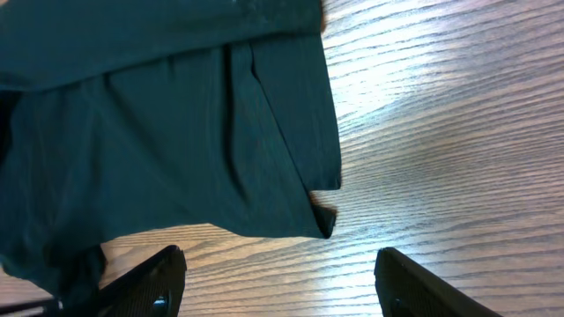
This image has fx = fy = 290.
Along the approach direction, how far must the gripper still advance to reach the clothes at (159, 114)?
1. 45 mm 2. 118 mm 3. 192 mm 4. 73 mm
3
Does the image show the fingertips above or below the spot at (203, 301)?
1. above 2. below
1
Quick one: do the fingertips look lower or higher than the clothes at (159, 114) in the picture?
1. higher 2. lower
2
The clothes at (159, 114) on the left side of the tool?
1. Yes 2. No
1
